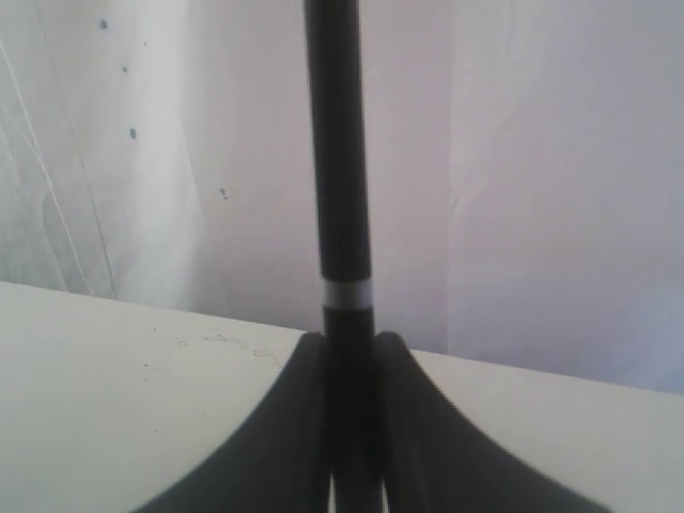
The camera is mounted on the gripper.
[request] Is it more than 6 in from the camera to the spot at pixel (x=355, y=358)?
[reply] no
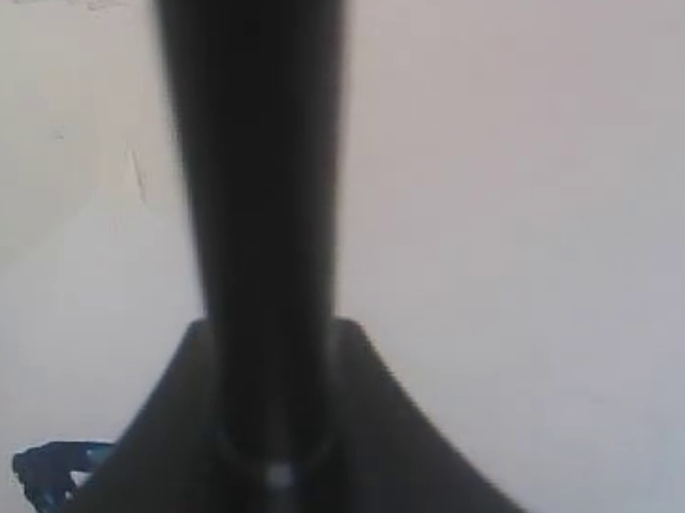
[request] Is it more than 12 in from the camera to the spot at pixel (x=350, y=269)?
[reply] yes
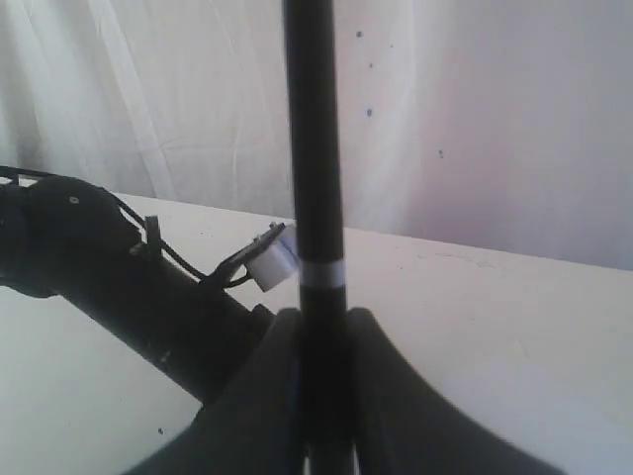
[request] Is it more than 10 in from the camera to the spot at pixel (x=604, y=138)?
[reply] yes
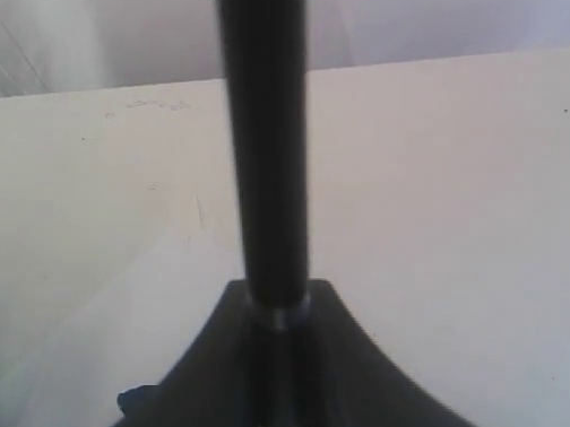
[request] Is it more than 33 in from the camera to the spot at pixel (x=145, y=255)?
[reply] no
